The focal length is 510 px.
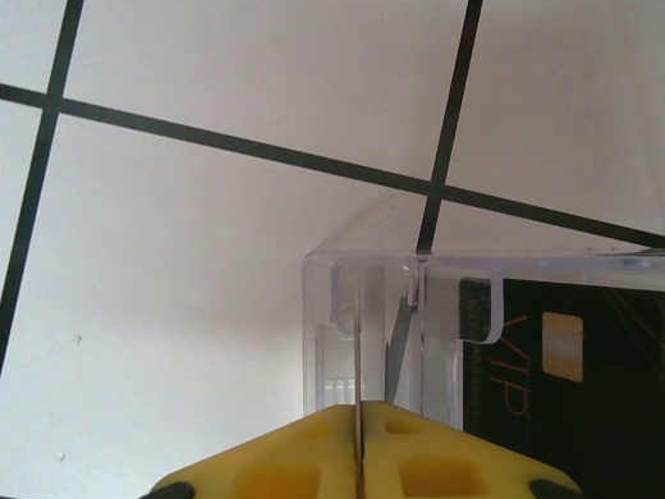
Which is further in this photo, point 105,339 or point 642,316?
point 105,339

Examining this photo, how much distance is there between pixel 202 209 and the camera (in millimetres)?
130

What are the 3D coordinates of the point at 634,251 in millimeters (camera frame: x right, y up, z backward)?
(85, -1, -138)

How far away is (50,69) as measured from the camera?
0.416 feet

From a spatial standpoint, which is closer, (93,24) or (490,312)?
(490,312)

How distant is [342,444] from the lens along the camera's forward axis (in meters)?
0.074

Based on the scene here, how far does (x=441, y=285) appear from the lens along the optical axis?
13.2 cm

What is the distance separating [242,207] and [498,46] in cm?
8.1

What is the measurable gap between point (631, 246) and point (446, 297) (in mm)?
57

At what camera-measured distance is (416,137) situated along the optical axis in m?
0.133

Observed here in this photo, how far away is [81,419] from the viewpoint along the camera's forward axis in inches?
5.08

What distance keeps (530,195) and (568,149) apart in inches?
0.66

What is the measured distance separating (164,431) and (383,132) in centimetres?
9.6

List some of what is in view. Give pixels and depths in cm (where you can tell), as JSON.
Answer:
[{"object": "black card", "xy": [617, 378], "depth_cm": 7.4}, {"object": "clear rack", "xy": [322, 315]}]

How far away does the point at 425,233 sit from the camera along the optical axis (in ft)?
0.439

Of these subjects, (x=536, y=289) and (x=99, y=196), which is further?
(x=99, y=196)

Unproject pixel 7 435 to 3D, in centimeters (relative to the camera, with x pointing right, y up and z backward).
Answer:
(-8.1, -4.6, -12.8)

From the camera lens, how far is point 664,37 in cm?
13.7
